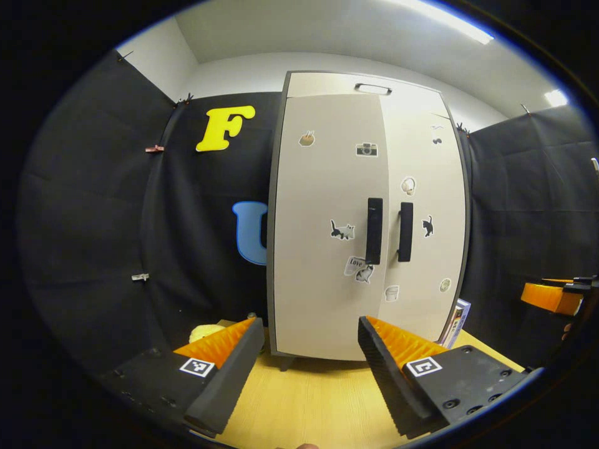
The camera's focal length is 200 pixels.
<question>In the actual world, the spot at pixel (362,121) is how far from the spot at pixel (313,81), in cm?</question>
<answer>roughly 29 cm</answer>
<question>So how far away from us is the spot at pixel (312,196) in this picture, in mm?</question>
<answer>Somewhere near 420 mm.</answer>
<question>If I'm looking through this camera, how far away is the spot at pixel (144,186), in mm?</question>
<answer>Roughly 776 mm from the viewpoint.</answer>
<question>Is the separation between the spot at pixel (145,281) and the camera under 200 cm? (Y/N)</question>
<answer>Y.</answer>
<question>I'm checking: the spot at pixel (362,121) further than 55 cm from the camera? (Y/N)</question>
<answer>N.</answer>
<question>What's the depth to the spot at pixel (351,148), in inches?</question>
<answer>About 16 in.</answer>
